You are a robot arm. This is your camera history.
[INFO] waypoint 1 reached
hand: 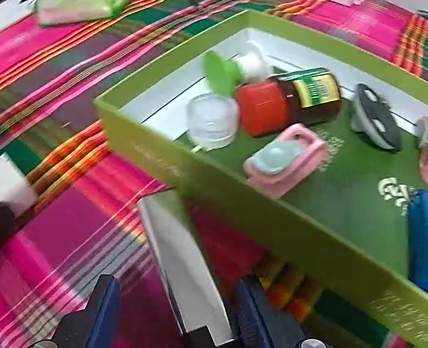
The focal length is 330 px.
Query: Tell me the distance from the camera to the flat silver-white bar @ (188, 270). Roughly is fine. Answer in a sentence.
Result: Seen from the camera, the flat silver-white bar @ (188, 270) lies at a depth of 12 cm.
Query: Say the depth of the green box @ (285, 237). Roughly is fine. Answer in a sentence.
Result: Measured from the camera, the green box @ (285, 237) is 13 cm away.
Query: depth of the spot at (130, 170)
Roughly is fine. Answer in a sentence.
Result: The depth of the spot at (130, 170) is 17 cm.
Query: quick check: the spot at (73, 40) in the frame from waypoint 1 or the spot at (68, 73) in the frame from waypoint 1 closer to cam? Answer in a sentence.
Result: Between the spot at (73, 40) in the frame from waypoint 1 and the spot at (68, 73) in the frame from waypoint 1, the one closer to the camera is the spot at (68, 73) in the frame from waypoint 1.
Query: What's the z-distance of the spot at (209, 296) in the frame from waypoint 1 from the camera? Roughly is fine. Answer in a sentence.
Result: From where the picture was taken, the spot at (209, 296) in the frame from waypoint 1 is about 11 cm away.
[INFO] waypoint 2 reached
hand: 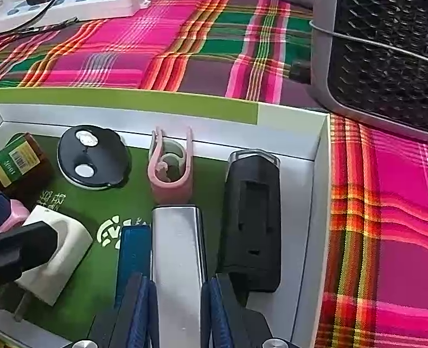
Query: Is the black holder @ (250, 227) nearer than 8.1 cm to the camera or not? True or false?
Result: False.
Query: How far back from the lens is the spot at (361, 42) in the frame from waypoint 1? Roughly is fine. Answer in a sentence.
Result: From the lens, the spot at (361, 42) in the frame from waypoint 1 is about 27 cm away.
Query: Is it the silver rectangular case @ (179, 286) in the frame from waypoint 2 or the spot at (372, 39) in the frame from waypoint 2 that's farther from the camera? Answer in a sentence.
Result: Depth comparison of the silver rectangular case @ (179, 286) in the frame from waypoint 2 and the spot at (372, 39) in the frame from waypoint 2: the farther is the spot at (372, 39) in the frame from waypoint 2.
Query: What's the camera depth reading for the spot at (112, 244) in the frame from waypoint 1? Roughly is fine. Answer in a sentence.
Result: From the lens, the spot at (112, 244) in the frame from waypoint 1 is about 14 cm away.
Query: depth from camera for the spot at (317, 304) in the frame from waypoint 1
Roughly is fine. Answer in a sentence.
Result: The distance between the lens and the spot at (317, 304) in the frame from waypoint 1 is 13 cm.
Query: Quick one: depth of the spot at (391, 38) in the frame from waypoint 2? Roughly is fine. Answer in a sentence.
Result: The estimated depth of the spot at (391, 38) in the frame from waypoint 2 from the camera is 16 cm.
